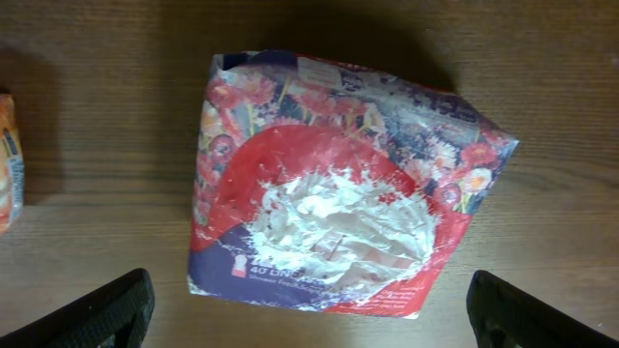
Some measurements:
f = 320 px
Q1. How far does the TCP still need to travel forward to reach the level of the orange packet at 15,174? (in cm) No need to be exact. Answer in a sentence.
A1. Looking down the gripper's axis, the fingertips are behind the orange packet at 15,174 by 8 cm.

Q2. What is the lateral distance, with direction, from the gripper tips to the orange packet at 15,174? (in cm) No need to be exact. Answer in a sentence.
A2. The left-right offset of the orange packet at 15,174 with respect to the end effector is 15 cm to the left.

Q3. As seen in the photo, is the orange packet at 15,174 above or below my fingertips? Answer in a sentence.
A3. In the photo, the orange packet at 15,174 is above the fingertips.

